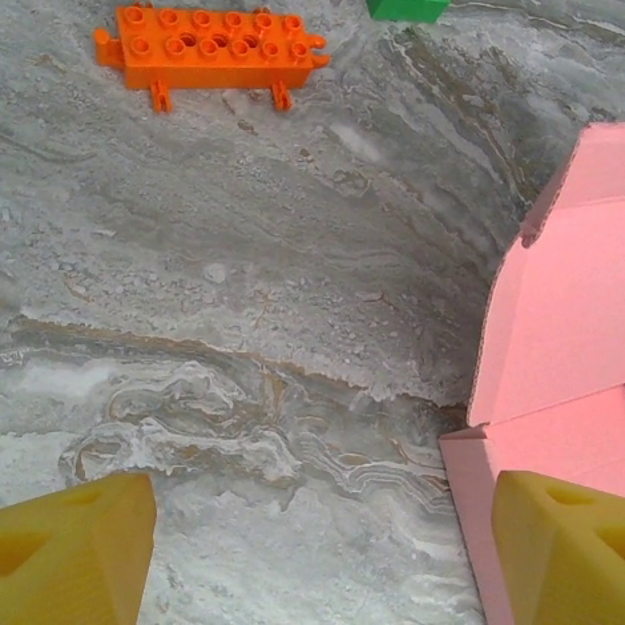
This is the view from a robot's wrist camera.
- Suppose the picture is mirrored left-to-right. Is the green brick at pixel (424, 9) then to the left or right of the orange brick at pixel (165, 49)?
(a) right
(b) left
- b
- Someone behind the camera has a finger on the orange brick at pixel (165, 49). Should I tell them to slide it left or right to reach the green brick at pixel (424, 9)?
(a) right
(b) left
- a
